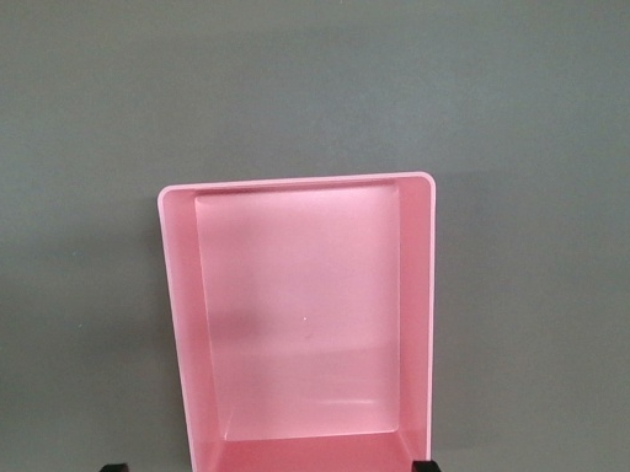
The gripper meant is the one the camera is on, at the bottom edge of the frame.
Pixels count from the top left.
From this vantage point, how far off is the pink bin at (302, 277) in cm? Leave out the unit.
53.3
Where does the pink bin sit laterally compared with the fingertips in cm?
1.3 to the right
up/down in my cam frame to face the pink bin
up
